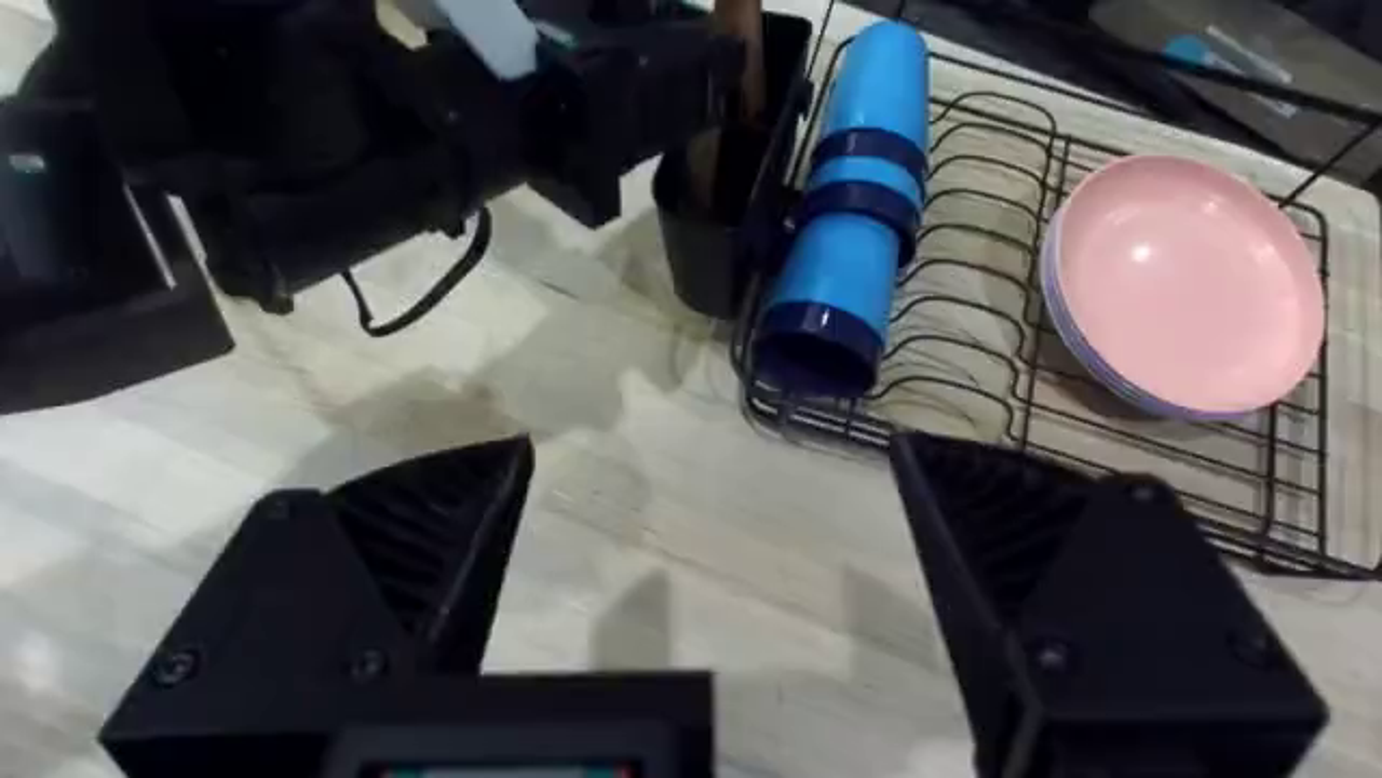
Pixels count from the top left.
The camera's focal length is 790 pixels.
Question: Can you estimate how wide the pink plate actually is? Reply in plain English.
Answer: 17.6 centimetres wide.

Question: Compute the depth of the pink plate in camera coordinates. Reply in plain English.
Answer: Somewhere near 51.8 centimetres.

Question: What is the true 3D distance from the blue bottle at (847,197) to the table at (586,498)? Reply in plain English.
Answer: Roughly 23.7 centimetres.

